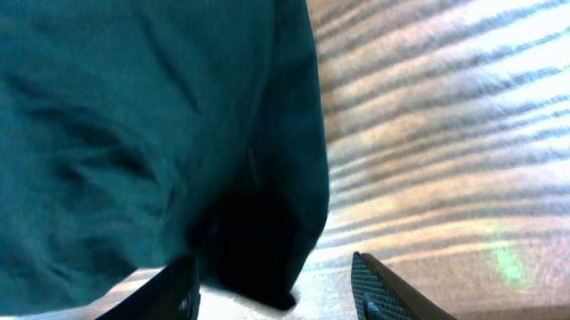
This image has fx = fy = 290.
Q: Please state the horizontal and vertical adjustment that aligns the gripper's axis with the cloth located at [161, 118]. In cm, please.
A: left by 4.0 cm, up by 4.4 cm
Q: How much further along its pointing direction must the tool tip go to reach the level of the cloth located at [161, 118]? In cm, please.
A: 2.1 cm
